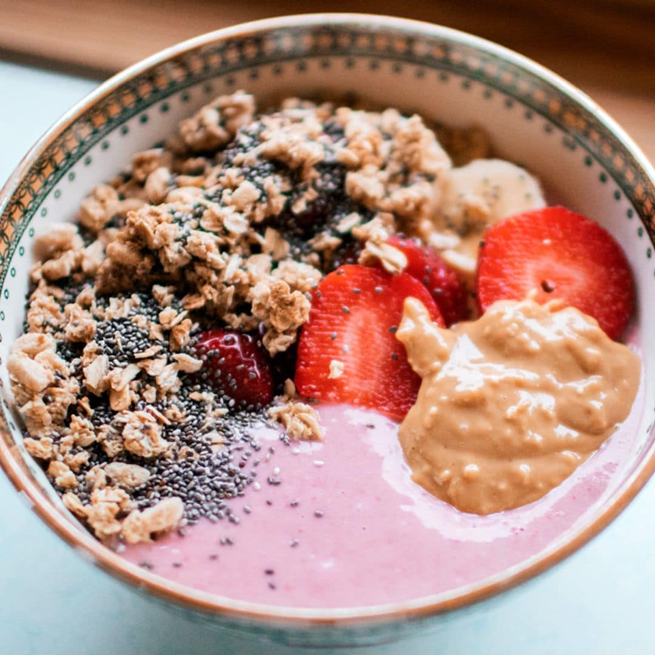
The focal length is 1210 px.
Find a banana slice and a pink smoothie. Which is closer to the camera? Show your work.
Banana slice: at (483, 204), depth: about 27.3 cm
Pink smoothie: at (367, 523), depth: about 23.2 cm
Comparison: 23.2 < 27.3
Answer: pink smoothie
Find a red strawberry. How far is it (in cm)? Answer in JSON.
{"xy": [557, 266], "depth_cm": 26.6}
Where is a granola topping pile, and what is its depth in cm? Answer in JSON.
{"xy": [201, 278], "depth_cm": 25.0}
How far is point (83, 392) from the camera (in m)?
0.242
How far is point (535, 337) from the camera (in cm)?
24.7
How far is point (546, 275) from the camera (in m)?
0.265
